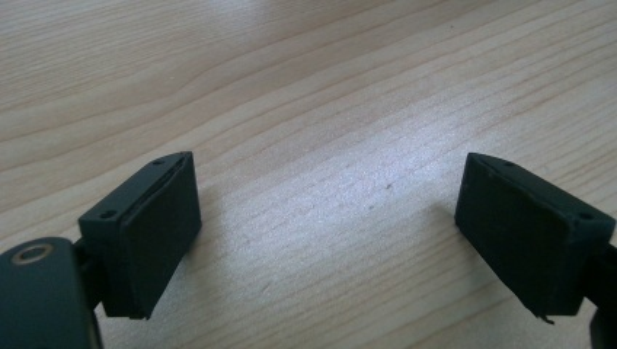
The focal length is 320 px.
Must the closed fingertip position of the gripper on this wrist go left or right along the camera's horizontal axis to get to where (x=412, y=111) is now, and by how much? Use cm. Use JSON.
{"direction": "right", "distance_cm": 3.0}

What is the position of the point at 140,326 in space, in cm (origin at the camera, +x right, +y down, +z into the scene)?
(-4.8, 4.3, 8.9)

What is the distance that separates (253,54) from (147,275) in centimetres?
9.7

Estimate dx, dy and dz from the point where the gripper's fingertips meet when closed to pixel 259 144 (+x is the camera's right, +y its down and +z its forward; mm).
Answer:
(-27, -13, 2)

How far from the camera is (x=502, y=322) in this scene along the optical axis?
3.56 inches

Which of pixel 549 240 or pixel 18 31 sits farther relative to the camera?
pixel 18 31

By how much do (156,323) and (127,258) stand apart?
4.0 cm

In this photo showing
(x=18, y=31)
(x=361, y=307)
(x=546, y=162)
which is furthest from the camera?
(x=18, y=31)

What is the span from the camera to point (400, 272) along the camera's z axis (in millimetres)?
96

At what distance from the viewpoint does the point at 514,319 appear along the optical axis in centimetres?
9.1

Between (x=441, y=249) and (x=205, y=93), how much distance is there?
101 millimetres

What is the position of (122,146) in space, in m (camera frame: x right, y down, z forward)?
(-0.067, -0.010, 0.113)

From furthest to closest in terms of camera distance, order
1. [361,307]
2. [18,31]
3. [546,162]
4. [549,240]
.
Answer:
[18,31]
[546,162]
[361,307]
[549,240]

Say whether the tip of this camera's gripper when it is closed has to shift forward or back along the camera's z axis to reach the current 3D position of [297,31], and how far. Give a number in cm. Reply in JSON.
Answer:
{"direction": "forward", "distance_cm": 2.6}

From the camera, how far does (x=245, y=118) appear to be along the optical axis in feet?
0.387

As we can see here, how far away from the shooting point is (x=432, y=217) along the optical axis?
0.103m

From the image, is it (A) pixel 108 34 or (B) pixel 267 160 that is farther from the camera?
(A) pixel 108 34

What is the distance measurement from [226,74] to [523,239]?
0.369 feet

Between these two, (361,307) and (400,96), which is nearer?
(361,307)

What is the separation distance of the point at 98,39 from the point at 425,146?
5.57 inches

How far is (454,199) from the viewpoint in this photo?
0.347 ft

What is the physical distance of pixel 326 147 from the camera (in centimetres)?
11.3

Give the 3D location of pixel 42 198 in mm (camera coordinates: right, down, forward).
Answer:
(-88, 8, 104)

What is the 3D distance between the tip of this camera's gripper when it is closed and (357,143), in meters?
0.016

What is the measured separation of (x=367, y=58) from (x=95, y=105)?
10.9 cm

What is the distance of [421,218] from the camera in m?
0.103

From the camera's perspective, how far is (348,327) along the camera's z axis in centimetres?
9.0
